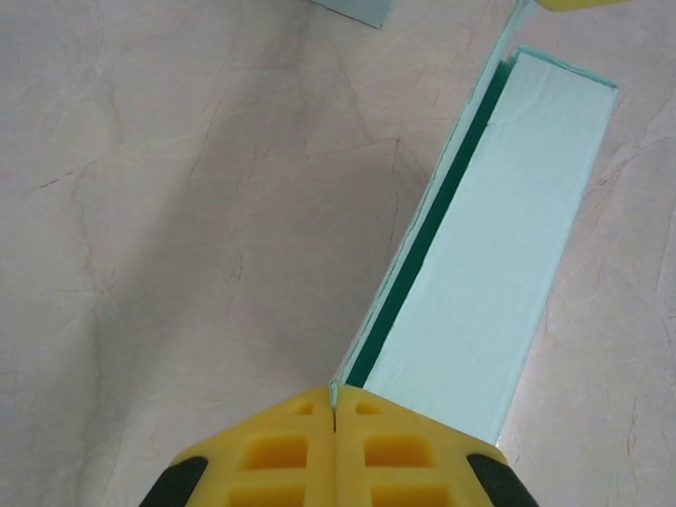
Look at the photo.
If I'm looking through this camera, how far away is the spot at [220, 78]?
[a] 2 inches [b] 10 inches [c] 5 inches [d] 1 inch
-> [b]
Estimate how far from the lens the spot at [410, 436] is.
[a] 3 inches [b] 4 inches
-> [a]
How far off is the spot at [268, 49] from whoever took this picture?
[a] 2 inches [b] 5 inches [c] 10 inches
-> [c]
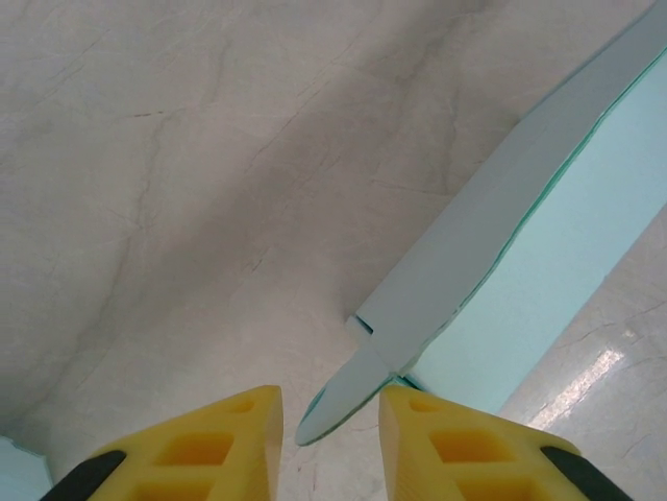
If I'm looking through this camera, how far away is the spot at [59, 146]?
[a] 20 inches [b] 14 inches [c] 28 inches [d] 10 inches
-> [d]
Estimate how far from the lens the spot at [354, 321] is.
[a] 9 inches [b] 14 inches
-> [a]
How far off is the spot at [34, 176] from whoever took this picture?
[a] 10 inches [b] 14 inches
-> [a]
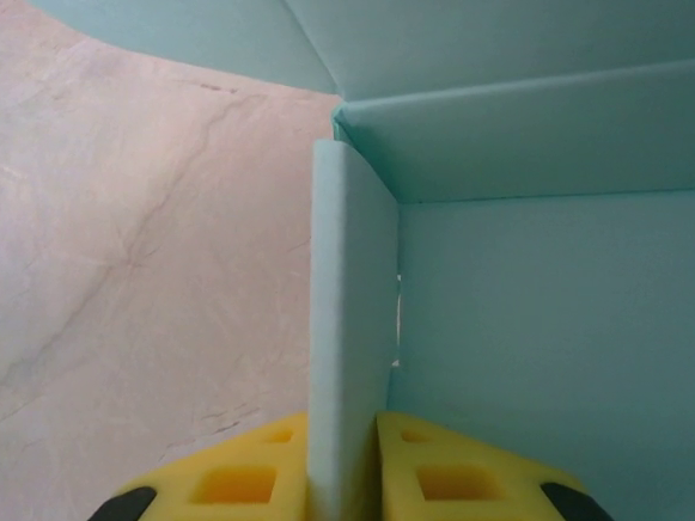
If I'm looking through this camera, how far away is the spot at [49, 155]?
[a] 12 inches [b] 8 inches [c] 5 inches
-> [b]
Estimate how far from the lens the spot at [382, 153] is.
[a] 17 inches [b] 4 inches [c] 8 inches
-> [b]
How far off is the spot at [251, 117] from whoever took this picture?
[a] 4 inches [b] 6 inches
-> [b]
